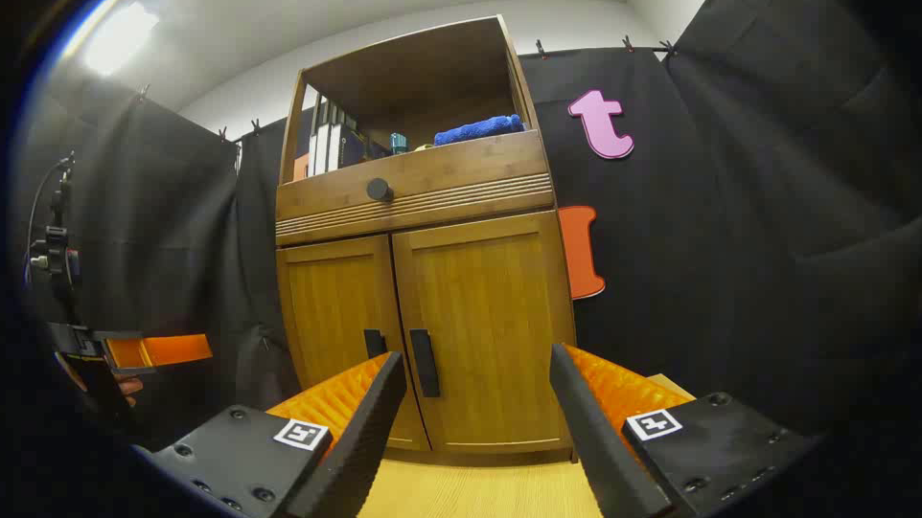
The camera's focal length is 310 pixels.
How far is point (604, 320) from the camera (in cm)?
88.4
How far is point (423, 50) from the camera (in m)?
0.771
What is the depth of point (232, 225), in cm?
109.6
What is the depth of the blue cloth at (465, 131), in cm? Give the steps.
Physical span ≈ 18.3 cm
Endpoints: (434, 137), (522, 121)
Span in the image = √((522 - 434)² + (137 - 121)²) = 89 px
Distance = focal length × physical span / span in the image = 310 × 18.3 / 89 = 63.7 cm
